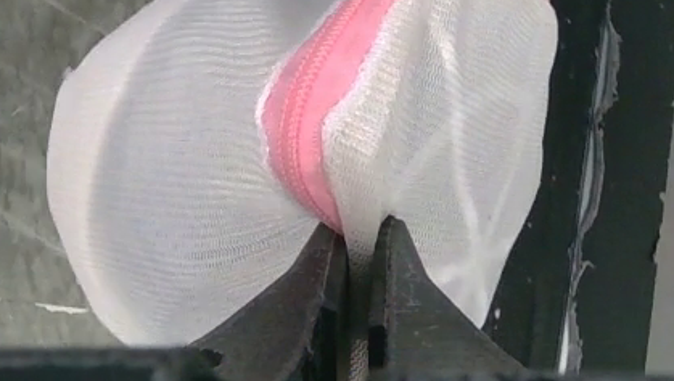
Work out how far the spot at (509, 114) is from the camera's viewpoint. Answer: 0.167 m.
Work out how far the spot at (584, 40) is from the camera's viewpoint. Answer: 0.399 m.
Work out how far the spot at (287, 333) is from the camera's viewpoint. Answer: 0.086 m.
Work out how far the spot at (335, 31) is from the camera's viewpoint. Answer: 0.119 m.
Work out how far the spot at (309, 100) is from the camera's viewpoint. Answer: 0.115 m.
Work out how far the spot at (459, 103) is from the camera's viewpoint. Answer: 0.149 m.
